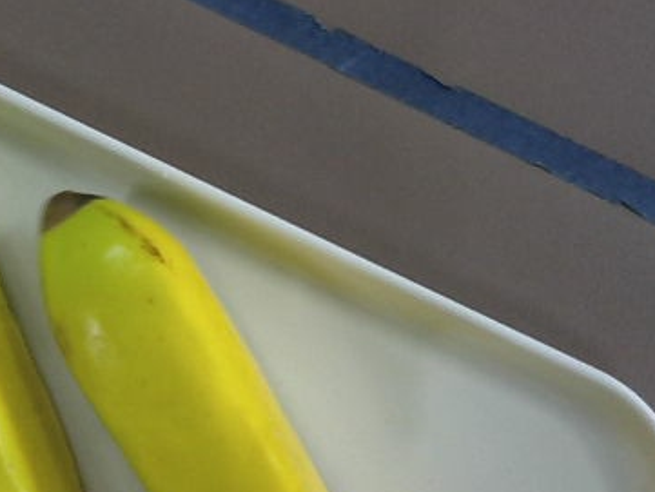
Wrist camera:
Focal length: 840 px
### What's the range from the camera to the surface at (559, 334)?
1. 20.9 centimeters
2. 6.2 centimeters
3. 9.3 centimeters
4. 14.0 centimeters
1

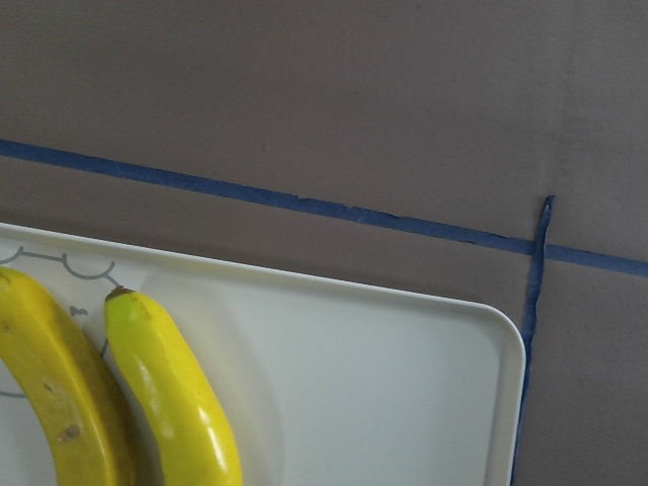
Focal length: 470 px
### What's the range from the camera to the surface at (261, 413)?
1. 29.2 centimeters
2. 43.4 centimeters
1

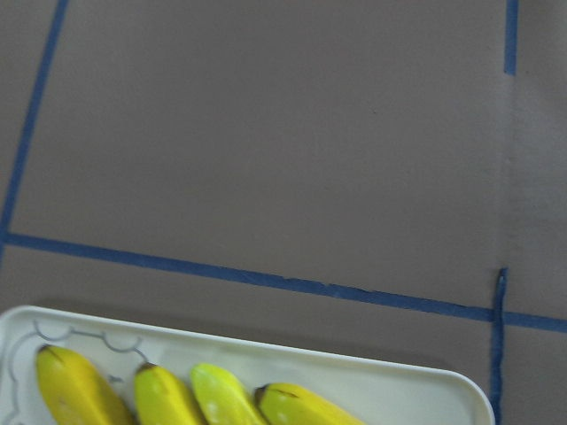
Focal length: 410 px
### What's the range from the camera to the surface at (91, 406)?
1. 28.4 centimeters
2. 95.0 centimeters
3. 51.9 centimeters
1

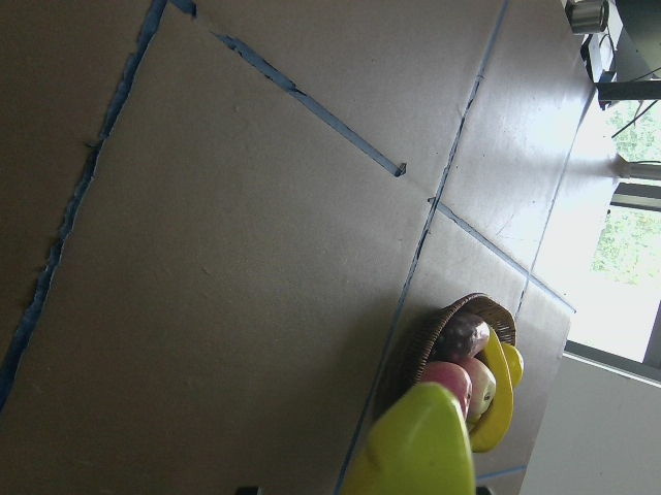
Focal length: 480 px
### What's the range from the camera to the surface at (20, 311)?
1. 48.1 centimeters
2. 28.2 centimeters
2

